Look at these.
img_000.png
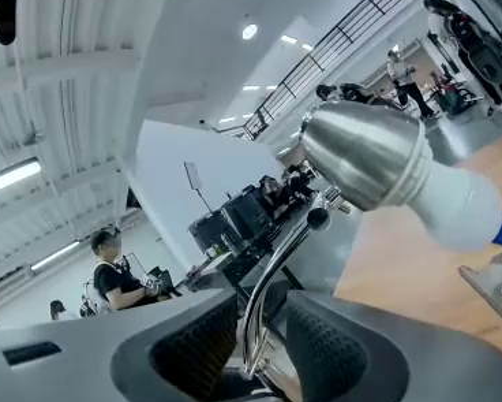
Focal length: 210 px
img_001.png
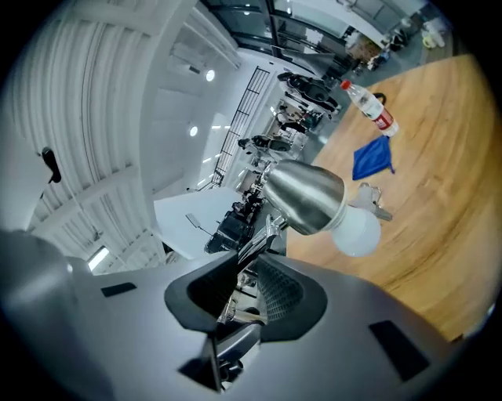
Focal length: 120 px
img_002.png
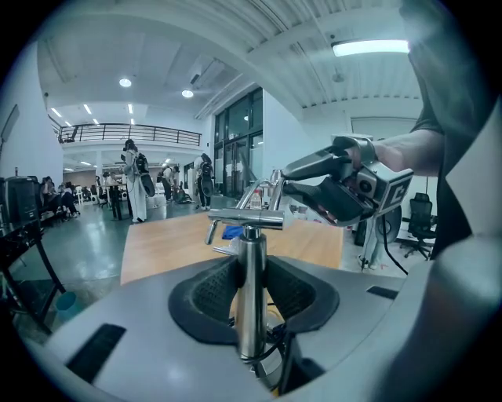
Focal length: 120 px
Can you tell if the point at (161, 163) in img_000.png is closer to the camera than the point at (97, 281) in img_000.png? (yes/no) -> no
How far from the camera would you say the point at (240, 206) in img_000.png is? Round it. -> approx. 3.7 metres
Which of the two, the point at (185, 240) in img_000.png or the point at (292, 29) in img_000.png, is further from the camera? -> the point at (292, 29) in img_000.png
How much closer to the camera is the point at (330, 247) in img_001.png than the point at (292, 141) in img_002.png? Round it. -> 2.4 metres
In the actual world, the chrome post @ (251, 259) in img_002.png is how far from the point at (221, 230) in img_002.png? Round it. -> approx. 0.6 metres
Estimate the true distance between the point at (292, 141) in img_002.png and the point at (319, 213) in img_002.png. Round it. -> approx. 3.1 metres
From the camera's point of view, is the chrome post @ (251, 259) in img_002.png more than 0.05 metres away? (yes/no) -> yes
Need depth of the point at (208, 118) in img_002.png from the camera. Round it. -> approx. 4.8 metres
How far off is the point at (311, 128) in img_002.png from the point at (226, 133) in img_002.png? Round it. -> approx. 3.4 metres
